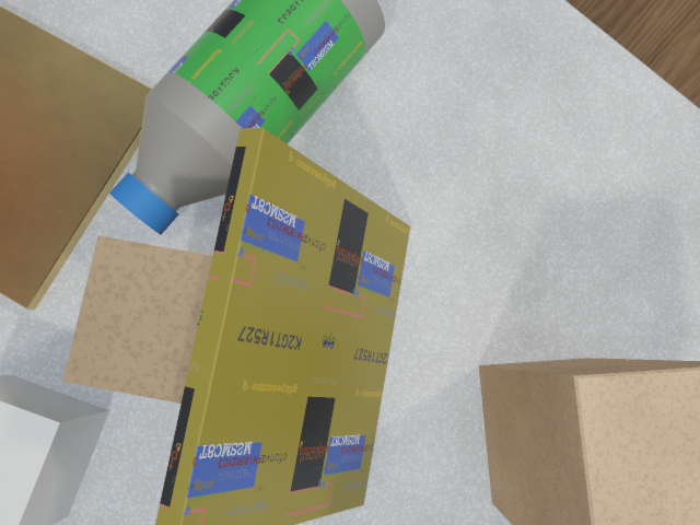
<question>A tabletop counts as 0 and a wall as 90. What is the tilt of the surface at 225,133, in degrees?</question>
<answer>33</answer>
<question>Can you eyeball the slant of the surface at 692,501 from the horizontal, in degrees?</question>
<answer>0</answer>
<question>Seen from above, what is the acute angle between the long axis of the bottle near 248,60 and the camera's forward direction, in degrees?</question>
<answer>39</answer>
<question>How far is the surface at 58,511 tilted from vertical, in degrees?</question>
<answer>0</answer>
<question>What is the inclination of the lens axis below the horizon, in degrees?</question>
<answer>82</answer>
